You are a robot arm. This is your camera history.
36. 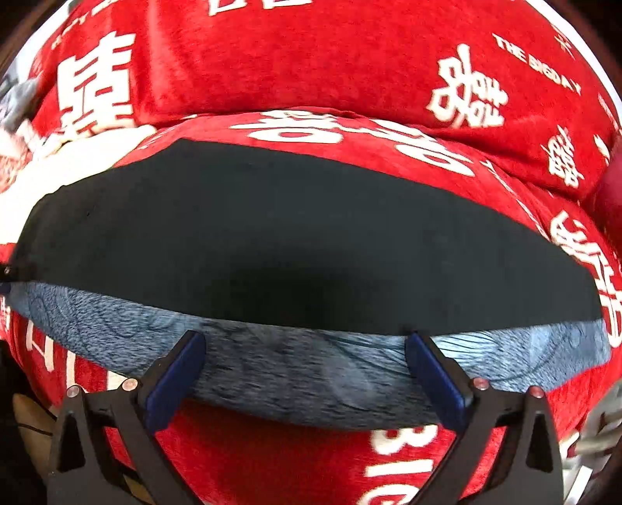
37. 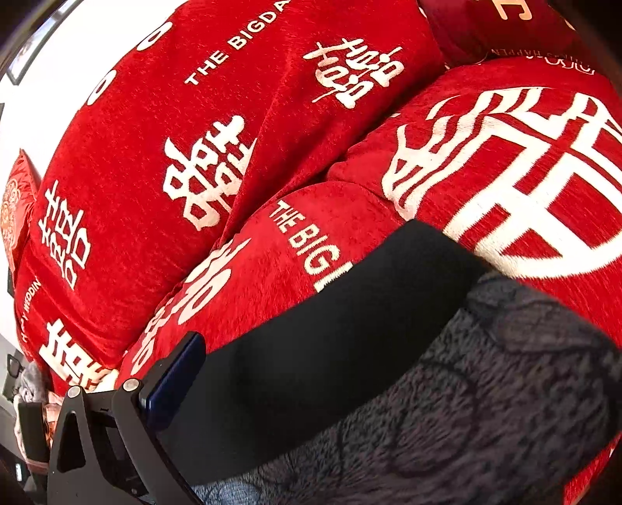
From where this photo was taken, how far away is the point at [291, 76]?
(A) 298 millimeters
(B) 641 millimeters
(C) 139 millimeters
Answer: (A) 298 millimeters
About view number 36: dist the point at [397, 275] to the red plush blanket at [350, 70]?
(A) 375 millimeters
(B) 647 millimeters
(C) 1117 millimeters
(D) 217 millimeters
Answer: (A) 375 millimeters
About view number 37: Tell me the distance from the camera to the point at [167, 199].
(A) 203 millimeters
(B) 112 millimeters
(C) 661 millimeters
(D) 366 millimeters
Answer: (D) 366 millimeters
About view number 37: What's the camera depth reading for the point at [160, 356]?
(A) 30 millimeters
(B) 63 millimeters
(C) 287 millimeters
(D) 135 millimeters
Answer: (C) 287 millimeters
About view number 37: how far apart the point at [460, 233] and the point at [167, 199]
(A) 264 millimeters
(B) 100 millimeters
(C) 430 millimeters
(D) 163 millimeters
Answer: (C) 430 millimeters
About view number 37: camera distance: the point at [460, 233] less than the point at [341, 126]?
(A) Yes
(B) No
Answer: (A) Yes
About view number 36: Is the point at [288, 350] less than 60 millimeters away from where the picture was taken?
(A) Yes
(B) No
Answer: (B) No
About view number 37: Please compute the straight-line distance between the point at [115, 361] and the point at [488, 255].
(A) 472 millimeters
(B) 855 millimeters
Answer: (B) 855 millimeters
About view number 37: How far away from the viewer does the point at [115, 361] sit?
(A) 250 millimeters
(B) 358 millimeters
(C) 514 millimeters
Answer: (C) 514 millimeters
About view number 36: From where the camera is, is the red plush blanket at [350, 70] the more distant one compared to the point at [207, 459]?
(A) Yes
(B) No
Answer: (A) Yes
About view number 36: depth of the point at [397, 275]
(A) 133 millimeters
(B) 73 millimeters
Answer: (A) 133 millimeters
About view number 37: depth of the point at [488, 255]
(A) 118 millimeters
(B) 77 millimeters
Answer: (A) 118 millimeters
